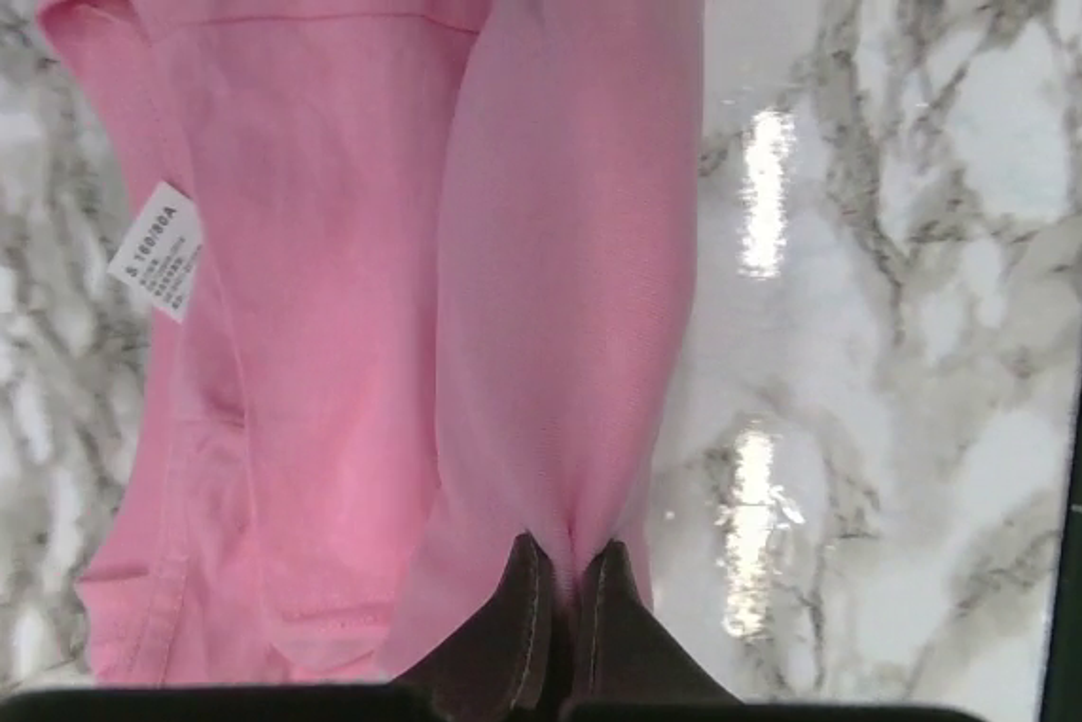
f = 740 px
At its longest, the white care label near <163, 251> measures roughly 3.1 centimetres.
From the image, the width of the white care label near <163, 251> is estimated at 2.2 centimetres.
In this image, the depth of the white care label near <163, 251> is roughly 20.9 centimetres.
